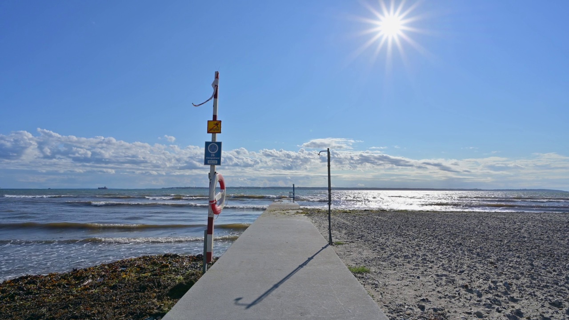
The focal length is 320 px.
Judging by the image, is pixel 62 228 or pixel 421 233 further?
pixel 62 228

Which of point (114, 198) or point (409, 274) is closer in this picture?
point (409, 274)

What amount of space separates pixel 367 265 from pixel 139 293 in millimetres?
4084

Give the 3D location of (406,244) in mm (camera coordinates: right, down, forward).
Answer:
(3314, 2291, 8672)

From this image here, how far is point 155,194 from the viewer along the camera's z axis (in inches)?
2557

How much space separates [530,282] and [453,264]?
1.39 m

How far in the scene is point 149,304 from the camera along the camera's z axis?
4.20 metres

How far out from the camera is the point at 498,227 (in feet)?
42.4

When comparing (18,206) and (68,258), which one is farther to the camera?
(18,206)

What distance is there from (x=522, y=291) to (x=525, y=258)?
2.91m

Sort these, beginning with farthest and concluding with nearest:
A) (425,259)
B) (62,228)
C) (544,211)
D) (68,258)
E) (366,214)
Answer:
(544,211) → (366,214) → (62,228) → (68,258) → (425,259)

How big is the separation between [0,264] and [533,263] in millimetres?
12287

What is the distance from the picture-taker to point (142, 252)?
920cm

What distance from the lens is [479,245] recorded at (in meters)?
8.79

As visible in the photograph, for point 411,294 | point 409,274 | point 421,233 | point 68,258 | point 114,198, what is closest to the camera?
point 411,294

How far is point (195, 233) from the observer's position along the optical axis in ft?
40.9

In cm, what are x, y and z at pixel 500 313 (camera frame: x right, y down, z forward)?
(267, 190, 397)

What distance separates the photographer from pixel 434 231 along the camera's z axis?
11445 mm

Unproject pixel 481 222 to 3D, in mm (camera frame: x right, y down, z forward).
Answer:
(9429, 2966, 15328)

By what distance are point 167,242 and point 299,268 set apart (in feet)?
23.3

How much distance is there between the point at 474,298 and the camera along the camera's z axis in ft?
14.7

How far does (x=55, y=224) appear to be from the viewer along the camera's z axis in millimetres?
15219

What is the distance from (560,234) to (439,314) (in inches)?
426
